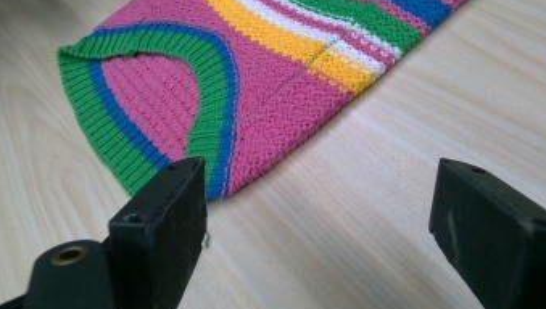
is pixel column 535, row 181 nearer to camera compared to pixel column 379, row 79 Yes
